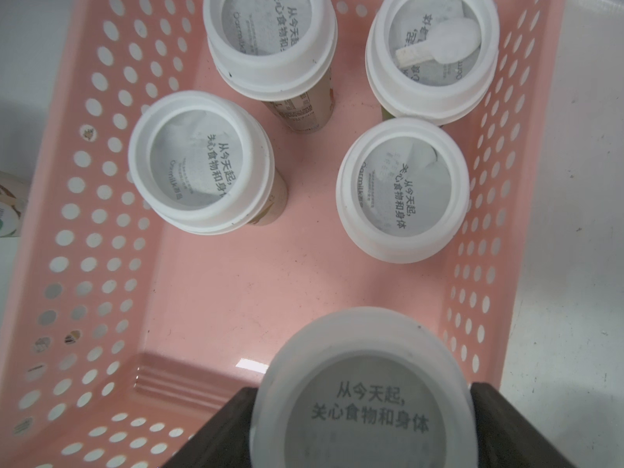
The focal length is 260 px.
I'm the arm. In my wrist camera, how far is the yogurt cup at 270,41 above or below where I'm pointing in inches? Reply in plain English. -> Roughly 4.6 inches up.
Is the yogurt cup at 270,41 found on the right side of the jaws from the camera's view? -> No.
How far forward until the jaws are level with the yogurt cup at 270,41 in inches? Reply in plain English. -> 4.5 inches ahead.
